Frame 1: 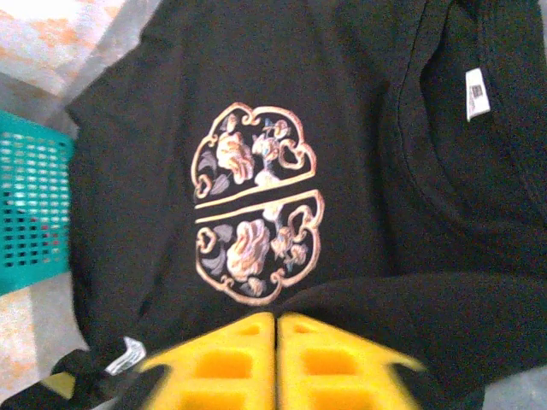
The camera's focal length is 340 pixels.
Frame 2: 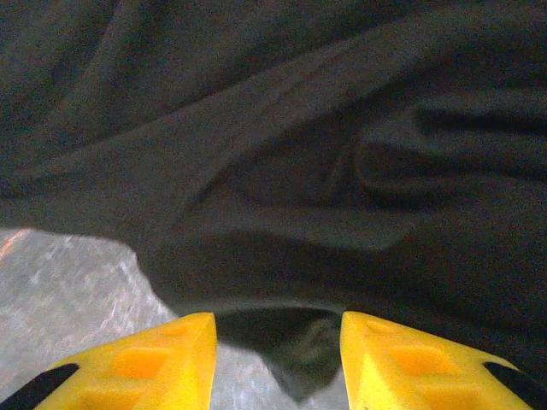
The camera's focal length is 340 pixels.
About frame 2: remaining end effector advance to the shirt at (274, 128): 41 mm
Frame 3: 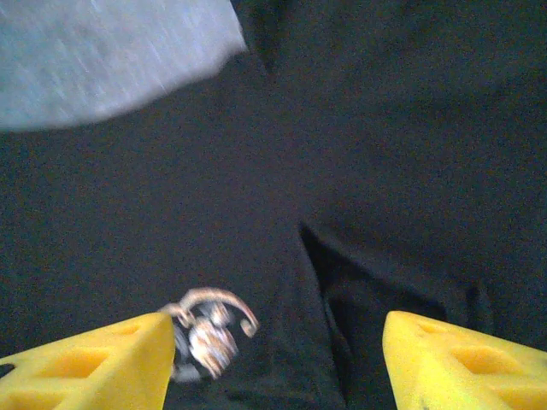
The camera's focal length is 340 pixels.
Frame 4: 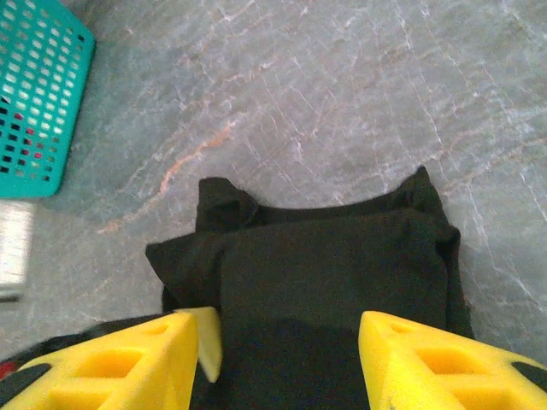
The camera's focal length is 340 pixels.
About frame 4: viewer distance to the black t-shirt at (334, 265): 161 mm
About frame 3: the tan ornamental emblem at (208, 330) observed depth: 215 mm
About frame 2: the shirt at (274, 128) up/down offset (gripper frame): 46 mm up
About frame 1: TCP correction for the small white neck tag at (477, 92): 96 mm to the right, then 50 mm up
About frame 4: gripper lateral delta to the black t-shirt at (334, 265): 27 mm to the right
